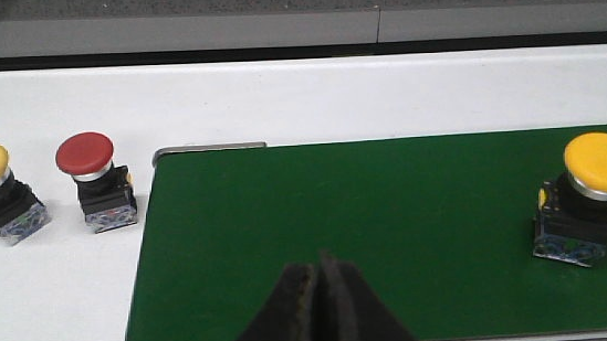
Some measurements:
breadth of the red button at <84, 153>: 3.7 cm.
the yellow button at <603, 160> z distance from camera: 28.8 cm.
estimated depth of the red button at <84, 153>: 37.4 cm.
